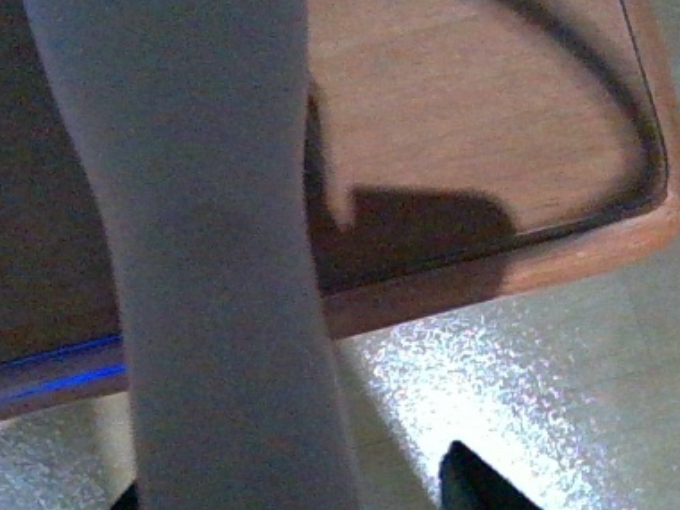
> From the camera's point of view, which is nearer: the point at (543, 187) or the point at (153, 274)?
the point at (153, 274)
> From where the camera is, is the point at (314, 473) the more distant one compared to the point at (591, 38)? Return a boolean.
false
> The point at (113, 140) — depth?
around 0.084 m
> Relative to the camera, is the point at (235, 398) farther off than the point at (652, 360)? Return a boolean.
false
